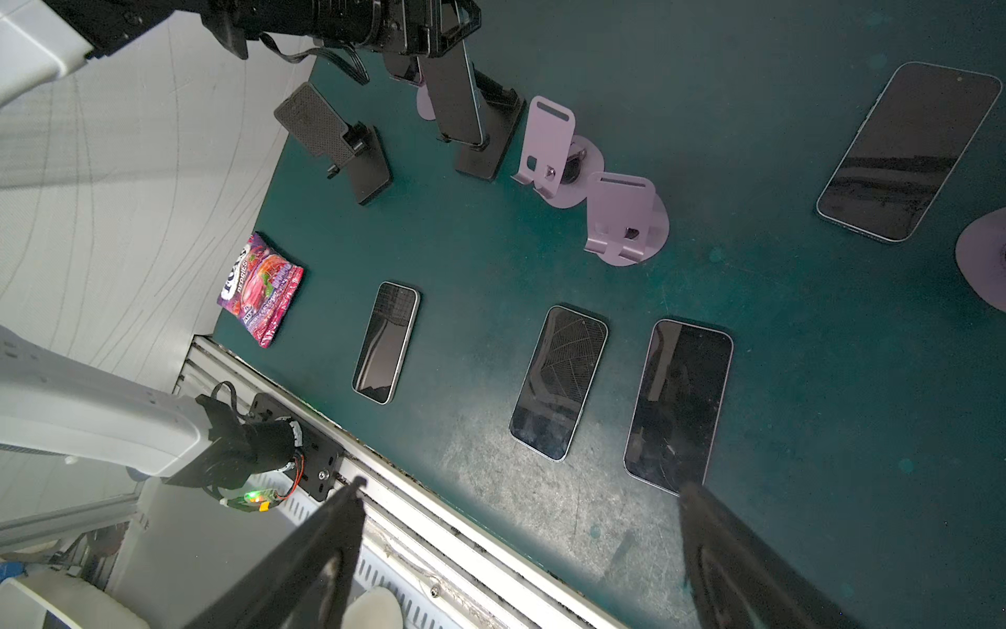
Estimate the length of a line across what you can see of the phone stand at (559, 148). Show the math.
True size ≈ 7.9 cm
Endpoints: (534, 189), (575, 123)
Apparent size = √((575 - 534)² + (189 - 123)²) = 78 px
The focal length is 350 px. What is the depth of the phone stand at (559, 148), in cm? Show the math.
Distance from the camera = focal length × true size / apparent size = 350 × 7.9 / 78 = 35.4 cm
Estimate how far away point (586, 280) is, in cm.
39.8
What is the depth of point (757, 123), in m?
0.360
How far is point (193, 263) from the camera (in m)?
0.620
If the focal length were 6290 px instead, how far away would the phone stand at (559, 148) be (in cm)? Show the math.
Distance from the camera = focal length × true size / apparent size = 6290 × 7.9 / 78 = 637.1 cm
